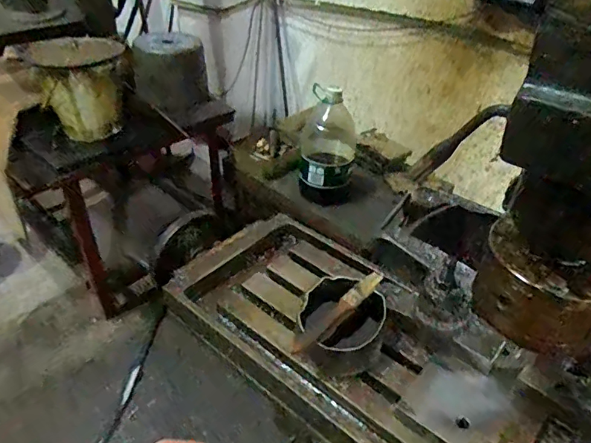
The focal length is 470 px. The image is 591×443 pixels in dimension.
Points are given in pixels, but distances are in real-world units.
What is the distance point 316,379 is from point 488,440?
188mm

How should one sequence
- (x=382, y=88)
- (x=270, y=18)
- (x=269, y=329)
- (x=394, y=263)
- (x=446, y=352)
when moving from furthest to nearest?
(x=270, y=18)
(x=382, y=88)
(x=394, y=263)
(x=269, y=329)
(x=446, y=352)

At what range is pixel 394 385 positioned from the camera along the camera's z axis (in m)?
0.547

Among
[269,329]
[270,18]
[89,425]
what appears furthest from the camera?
[270,18]

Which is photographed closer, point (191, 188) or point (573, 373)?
point (573, 373)

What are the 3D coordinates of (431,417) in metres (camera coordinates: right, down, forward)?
(0.143, 0.207, 0.492)

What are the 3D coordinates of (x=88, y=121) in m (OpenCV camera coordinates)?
(-0.629, -0.304, 1.460)

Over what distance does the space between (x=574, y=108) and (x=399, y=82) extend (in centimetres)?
162.6

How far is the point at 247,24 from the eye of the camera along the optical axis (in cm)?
216.3

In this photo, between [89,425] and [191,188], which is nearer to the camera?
[89,425]

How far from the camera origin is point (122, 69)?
56.28 inches

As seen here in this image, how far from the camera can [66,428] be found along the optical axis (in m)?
1.439

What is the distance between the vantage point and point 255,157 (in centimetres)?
176.9

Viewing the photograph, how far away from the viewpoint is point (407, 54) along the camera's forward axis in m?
1.762

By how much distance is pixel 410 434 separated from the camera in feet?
1.613

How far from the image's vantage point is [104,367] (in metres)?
1.563

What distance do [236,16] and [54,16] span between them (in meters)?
0.961

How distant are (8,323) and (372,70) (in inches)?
63.56

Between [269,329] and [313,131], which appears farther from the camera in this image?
[313,131]

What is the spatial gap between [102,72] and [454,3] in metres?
1.121

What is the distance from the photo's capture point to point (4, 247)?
1.960 m

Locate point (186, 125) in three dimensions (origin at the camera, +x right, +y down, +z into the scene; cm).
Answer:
(-38.4, -34.0, 167.9)

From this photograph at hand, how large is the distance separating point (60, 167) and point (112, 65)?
1.610ft
